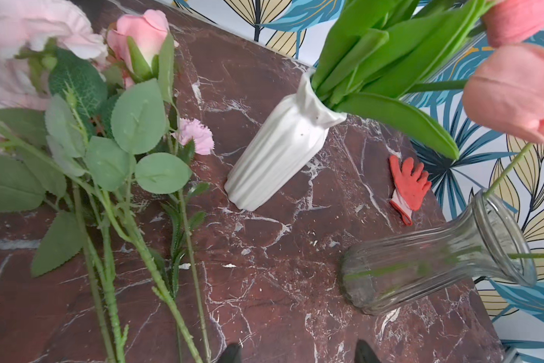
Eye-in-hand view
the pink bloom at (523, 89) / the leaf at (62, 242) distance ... 0.335 m
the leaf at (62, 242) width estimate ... 0.028 m
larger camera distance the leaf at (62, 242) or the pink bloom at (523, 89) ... the leaf
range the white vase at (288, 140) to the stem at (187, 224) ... 0.132 m
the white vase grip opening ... 0.057 m
